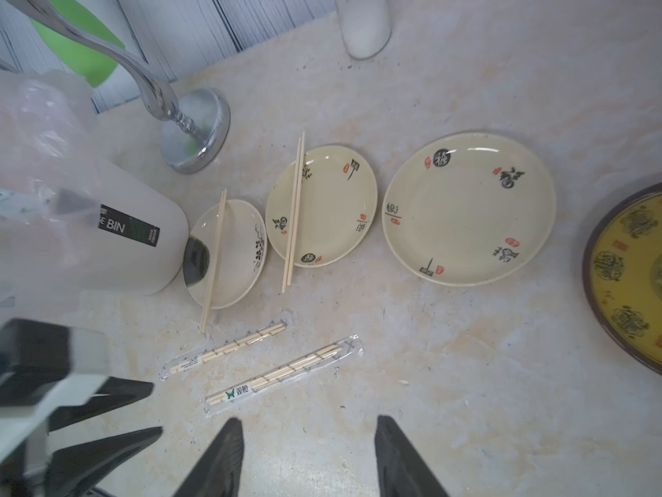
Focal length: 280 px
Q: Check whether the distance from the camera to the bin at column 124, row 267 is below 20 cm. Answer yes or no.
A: No
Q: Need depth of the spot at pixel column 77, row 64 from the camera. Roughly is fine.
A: About 37 cm
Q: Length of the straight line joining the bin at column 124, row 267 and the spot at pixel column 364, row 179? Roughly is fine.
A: About 32 cm
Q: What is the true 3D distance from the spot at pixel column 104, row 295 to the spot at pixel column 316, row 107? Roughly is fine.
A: About 49 cm
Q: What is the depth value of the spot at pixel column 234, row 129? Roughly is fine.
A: About 46 cm
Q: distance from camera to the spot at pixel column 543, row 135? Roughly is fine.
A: About 29 cm
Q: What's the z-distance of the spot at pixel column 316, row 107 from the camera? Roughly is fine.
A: About 41 cm
